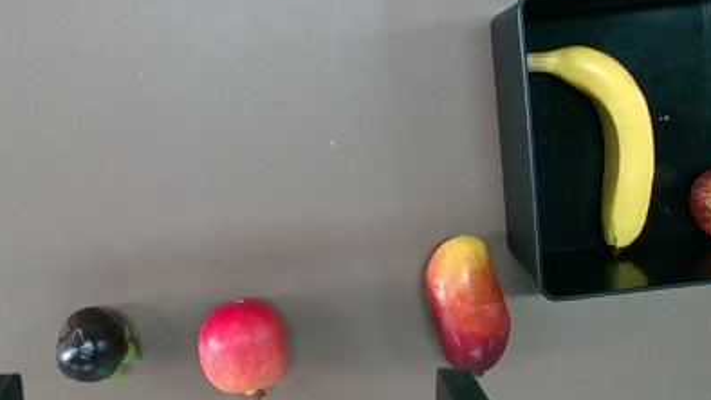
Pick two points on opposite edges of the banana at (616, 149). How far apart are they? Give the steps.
Actual size ≈ 15.9 cm
Opposite edges: (570, 46), (645, 214)
Size in the image = √((645 − 570)² + (214 − 46)²) = 184 px
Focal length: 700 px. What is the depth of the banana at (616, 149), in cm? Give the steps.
Depth = focal length × actual size / size in the image = 700 × 15.9 / 184 = 60.5 cm
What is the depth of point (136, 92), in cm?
62.4
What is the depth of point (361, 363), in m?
0.64
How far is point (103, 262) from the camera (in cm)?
63.4
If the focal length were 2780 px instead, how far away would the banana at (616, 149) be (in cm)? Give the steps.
Depth = focal length × actual size / size in the image = 2780 × 15.9 / 184 = 240.2 cm
